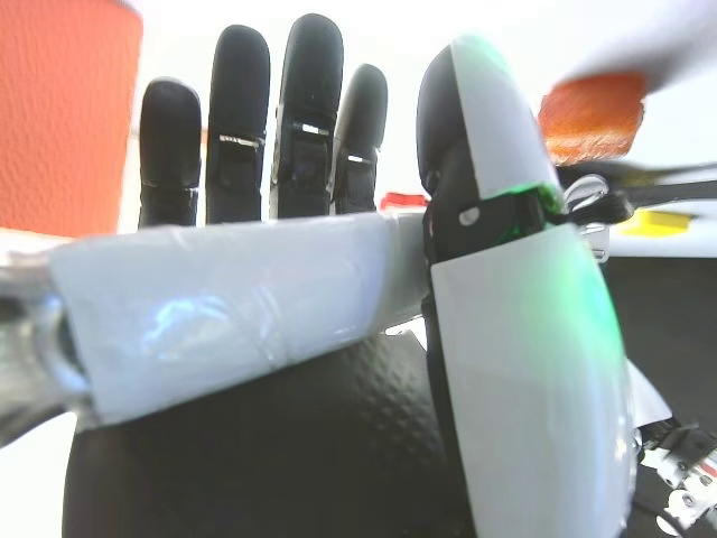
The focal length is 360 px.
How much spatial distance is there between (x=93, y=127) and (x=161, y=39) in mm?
62

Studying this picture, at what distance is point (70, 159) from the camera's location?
0.141 metres

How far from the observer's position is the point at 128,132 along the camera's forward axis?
0.516ft

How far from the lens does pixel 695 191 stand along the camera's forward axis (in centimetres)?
21.0

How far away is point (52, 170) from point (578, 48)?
0.217 meters

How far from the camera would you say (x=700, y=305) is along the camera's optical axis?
1.636 ft

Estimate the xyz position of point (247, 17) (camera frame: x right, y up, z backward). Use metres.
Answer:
(-0.049, 0.118, -0.149)

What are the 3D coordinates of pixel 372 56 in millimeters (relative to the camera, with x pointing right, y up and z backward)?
(6, 109, -165)

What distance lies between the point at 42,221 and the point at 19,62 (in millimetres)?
59

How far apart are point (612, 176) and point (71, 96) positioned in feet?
1.066

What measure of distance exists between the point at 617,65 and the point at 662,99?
3.7 cm

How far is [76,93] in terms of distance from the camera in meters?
0.138

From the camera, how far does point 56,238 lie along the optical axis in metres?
0.140

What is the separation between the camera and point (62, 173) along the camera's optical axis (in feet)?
0.455

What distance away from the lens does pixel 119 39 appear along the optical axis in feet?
0.476

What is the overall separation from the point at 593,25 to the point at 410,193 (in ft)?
0.840

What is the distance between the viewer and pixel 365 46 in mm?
159

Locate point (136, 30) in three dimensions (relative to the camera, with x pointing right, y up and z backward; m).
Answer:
(-0.100, 0.115, -0.150)
